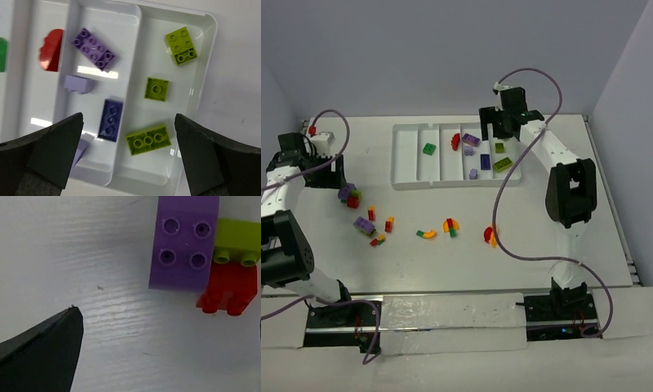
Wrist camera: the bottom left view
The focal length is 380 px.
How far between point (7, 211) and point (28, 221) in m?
0.01

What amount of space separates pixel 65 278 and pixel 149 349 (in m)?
0.07

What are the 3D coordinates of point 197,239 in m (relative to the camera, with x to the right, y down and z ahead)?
(0.035, -0.028, 0.195)

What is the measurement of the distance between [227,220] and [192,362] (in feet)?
0.35

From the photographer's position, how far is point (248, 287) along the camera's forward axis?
21.8 cm

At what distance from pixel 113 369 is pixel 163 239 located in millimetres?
116

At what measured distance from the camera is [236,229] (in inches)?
8.37

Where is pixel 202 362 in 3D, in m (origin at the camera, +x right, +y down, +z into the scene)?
(0.051, 0.048, 0.269)

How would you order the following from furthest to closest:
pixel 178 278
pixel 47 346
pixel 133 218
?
pixel 133 218
pixel 178 278
pixel 47 346

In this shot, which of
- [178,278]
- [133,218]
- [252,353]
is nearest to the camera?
[178,278]

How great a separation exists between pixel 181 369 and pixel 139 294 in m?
0.06

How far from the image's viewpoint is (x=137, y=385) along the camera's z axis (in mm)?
277

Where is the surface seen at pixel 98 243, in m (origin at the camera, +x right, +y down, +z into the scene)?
(-0.020, -0.032, 0.248)

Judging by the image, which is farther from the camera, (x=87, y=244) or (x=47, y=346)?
(x=87, y=244)

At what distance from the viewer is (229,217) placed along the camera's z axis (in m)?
0.24

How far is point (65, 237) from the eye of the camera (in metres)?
0.25

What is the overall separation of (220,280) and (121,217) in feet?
0.24

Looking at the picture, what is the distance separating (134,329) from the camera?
0.866ft

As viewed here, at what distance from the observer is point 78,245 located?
9.81 inches

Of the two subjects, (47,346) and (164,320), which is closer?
(47,346)

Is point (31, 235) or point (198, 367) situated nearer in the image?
point (31, 235)

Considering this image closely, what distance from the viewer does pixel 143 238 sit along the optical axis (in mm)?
245

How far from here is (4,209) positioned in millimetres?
245
